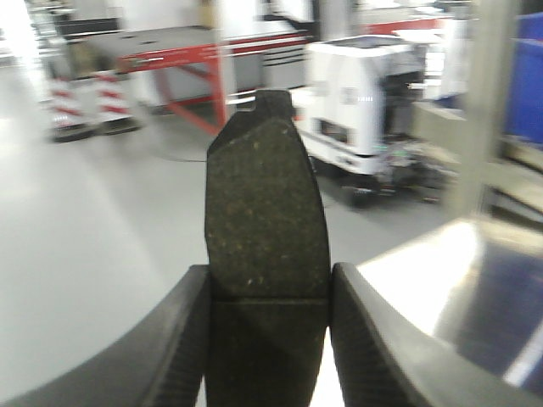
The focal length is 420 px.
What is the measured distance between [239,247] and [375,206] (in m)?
2.37

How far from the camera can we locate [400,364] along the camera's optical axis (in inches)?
2.75

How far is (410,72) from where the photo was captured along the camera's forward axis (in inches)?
84.54

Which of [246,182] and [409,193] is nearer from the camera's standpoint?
[246,182]

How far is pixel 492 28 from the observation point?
628mm

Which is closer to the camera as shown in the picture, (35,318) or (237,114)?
(237,114)

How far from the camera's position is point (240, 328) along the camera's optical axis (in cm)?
11.3

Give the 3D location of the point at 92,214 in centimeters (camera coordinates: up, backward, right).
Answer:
(-13.9, -245.2, -102.9)

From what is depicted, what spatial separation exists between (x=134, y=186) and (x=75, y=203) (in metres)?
0.36

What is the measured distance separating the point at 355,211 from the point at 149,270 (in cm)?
114.8

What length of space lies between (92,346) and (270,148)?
1.68 m

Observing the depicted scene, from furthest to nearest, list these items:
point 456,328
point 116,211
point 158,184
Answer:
point 158,184, point 116,211, point 456,328

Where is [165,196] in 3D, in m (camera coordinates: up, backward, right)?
(-0.038, -2.609, -0.652)

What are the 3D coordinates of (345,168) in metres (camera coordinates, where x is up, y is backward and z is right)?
(0.124, -2.364, 0.429)

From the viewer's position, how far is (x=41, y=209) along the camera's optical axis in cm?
252.3

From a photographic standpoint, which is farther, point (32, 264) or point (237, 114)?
point (32, 264)

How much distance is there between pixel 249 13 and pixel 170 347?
309.8cm

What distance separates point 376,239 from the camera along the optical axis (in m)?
2.11

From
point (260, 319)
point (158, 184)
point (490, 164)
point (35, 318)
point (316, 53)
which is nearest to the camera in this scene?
point (260, 319)

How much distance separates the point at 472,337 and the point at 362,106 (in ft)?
5.78

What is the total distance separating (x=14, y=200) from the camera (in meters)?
2.65

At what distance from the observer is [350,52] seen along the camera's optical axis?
2069mm

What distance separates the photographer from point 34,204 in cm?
258.4
